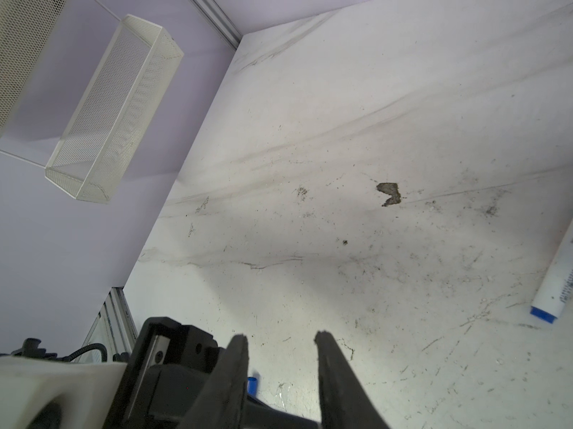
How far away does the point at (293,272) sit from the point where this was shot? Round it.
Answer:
0.32 m.
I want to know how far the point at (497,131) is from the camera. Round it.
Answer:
0.23 m.
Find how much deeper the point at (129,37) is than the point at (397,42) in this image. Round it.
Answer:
0.15 m.
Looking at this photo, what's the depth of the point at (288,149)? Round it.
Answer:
0.40 m.
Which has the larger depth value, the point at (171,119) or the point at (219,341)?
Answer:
The point at (171,119).
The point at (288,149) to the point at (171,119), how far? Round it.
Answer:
0.39 m.
